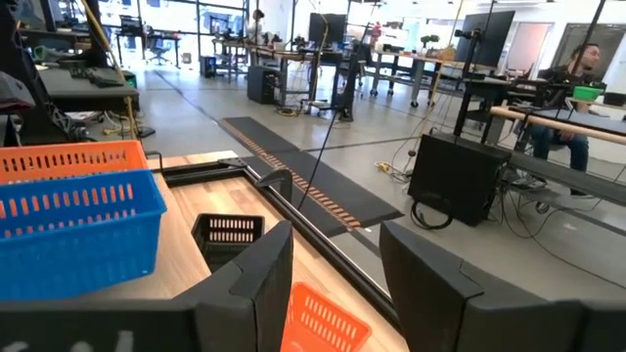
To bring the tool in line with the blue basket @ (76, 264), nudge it left.
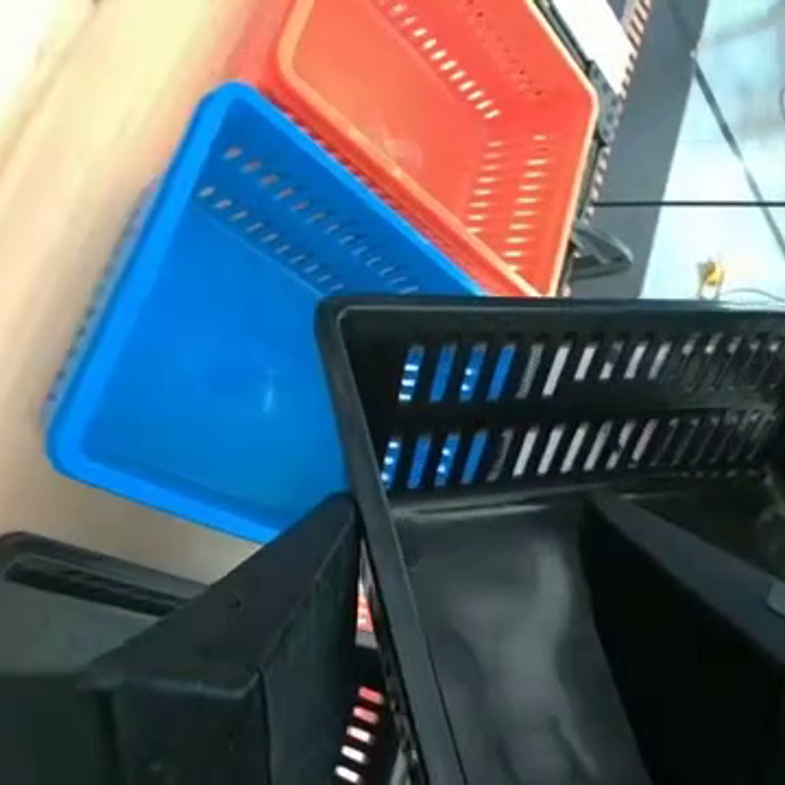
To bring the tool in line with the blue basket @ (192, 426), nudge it left.
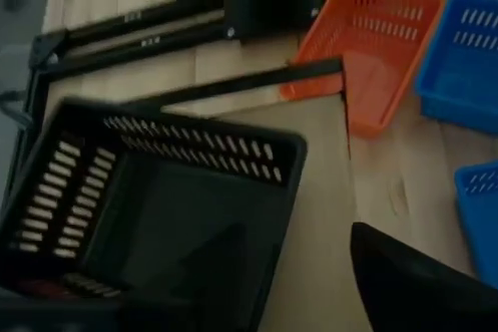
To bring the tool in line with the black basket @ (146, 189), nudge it left.
